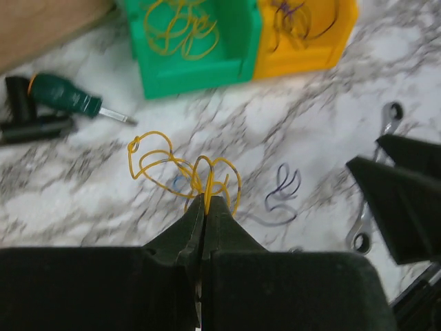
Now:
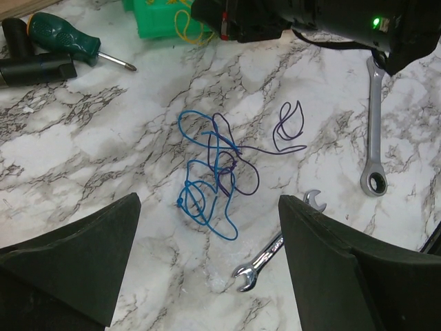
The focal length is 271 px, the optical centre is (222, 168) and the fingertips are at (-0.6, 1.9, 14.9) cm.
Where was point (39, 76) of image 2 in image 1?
[40, 137]
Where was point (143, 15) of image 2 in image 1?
[150, 82]
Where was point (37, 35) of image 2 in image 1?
[39, 96]
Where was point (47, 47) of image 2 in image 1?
[48, 105]
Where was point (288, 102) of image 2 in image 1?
[287, 163]
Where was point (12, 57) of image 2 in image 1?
[14, 119]
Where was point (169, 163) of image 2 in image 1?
[161, 220]
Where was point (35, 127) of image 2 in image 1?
[37, 184]
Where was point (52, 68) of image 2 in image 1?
[52, 132]
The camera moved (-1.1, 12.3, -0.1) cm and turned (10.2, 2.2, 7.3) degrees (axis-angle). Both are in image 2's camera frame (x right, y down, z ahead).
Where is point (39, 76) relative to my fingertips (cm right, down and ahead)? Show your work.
In image 1: (40, 137)
Lens distortion: small
With the camera's turn undone = (40, 137) rotated by (-10.2, -2.2, -7.3) degrees = (24, 210)
Disparity in y = 210 - 76 = 134 px
Pixels from centre = 210 - 168 = 42 px
Depth = (focal length * move down - pixels from centre * move ahead) / disparity = (271 * 12.3 - 42 * (-0.1)) / 134 = (3333.3 - (-4.2)) / 134 = 3337.5 / 134 = 24.9 cm
Right of the camera ≈ -17.1 cm
Down from the camera ≈ -8.6 cm
From the fingertips = (right, down, depth) - fingertips = (-17.1, -8.6, 24.9) - (-0.6, 1.9, 14.9) = (-16.5, -10.5, 10.0) cm
Between the fingers? no
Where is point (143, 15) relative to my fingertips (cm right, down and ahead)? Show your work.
In image 1: (150, 82)
Lens distortion: small
With the camera's turn undone = (150, 82) rotated by (-10.2, -2.2, -7.3) degrees = (134, 142)
Disparity in y = 142 - 15 = 127 px
Pixels from centre = 142 - 168 = -26 px
Depth = (focal length * move down - pixels from centre * move ahead) / disparity = (271 * 12.3 - (-26) * (-0.1)) / 127 = (3333.3 - 2.6) / 127 = 3330.7 / 127 = 26.2 cm
Right of the camera ≈ -7.7 cm
Down from the camera ≈ -15.0 cm
From the fingertips = (right, down, depth) - fingertips = (-7.7, -15.0, 26.2) - (-0.6, 1.9, 14.9) = (-7.1, -16.9, 11.3) cm
Between the fingers? no
